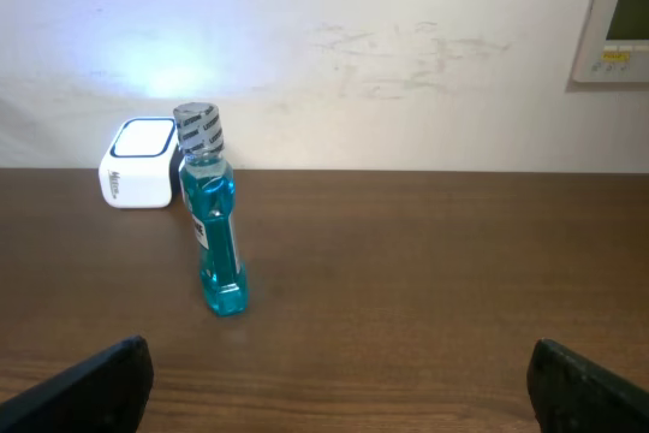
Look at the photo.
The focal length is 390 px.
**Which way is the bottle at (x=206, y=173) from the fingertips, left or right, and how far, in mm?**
95 mm left

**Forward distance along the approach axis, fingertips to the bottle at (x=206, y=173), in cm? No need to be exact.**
19 cm

